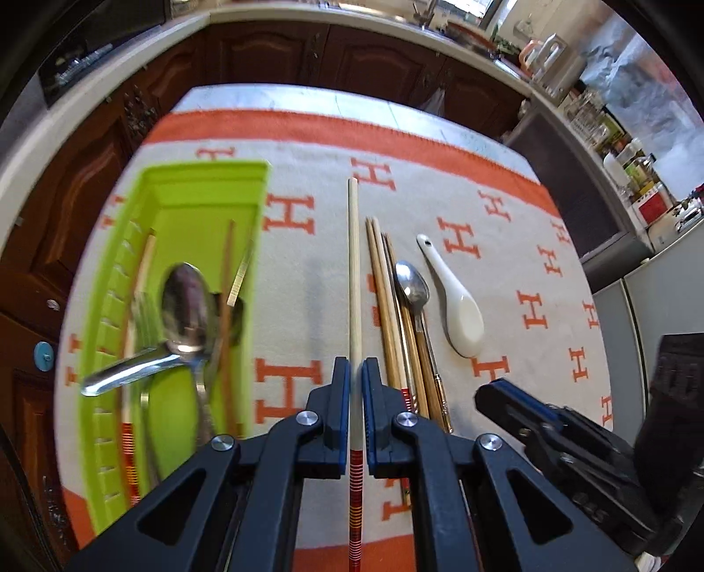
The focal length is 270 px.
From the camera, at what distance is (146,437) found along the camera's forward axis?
0.426 ft

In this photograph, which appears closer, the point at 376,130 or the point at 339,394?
the point at 339,394

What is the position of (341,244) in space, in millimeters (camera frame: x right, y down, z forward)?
(-7, -46, 230)

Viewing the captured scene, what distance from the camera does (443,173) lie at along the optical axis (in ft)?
1.029

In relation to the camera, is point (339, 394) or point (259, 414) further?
point (259, 414)

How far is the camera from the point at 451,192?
301 mm

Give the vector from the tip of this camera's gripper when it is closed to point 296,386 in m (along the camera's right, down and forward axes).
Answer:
(-0.037, 0.026, 0.046)

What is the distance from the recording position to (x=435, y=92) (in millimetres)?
682

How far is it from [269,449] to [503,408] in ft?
0.418

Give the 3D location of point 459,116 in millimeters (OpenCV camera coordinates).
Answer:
(401, -669, 775)

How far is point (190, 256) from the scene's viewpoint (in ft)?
0.624

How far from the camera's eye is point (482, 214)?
30.1cm

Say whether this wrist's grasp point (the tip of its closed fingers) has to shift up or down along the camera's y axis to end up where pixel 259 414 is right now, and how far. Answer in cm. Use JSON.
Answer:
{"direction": "down", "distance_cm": 4.3}

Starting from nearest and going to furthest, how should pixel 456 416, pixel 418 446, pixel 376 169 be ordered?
pixel 418 446
pixel 456 416
pixel 376 169

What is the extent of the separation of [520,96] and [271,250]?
3.526 feet

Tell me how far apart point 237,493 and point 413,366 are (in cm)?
16.2

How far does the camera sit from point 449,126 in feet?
1.309

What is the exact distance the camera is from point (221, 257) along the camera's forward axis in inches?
7.74

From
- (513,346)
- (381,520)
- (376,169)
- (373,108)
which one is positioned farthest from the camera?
(373,108)

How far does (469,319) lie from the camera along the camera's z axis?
213 mm

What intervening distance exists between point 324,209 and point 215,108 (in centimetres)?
24.5

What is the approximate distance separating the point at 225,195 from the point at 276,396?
170mm

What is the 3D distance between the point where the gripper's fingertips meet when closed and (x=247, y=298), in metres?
0.068

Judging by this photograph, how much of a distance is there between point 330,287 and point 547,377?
255 millimetres

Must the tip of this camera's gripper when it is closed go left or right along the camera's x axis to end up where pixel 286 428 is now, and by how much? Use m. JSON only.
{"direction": "left", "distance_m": 0.020}

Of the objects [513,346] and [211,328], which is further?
[513,346]

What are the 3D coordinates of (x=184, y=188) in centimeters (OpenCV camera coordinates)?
(-14.5, -9.5, 19.0)
